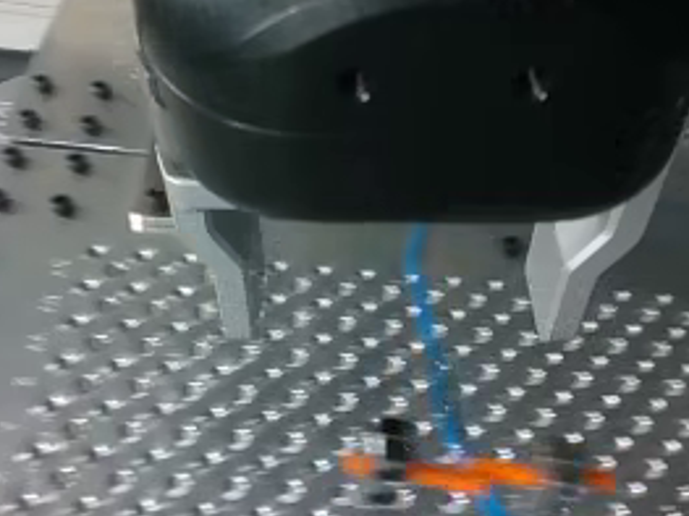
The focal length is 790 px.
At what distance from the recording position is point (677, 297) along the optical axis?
1.231 ft

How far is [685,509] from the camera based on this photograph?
0.979ft

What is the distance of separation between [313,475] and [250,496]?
0.080 ft

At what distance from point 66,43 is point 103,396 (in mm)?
244

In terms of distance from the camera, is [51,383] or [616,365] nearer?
[51,383]

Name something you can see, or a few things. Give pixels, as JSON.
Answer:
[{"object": "orange clip", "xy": [485, 475]}]

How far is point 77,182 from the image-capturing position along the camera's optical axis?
38.3 centimetres

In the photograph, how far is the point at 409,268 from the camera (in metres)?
0.369

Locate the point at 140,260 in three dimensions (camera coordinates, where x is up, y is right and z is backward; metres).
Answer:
(-0.001, -0.091, -0.355)

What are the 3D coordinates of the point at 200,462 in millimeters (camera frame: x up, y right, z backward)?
(-75, -53, -289)

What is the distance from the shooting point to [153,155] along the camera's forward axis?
395 mm

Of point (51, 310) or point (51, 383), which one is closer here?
point (51, 383)

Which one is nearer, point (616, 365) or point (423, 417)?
point (423, 417)

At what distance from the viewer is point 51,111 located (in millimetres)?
417

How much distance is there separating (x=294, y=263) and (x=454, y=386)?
92 millimetres

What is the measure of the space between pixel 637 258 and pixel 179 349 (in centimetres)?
22.5

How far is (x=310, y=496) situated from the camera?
284mm

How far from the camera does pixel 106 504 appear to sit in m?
0.275
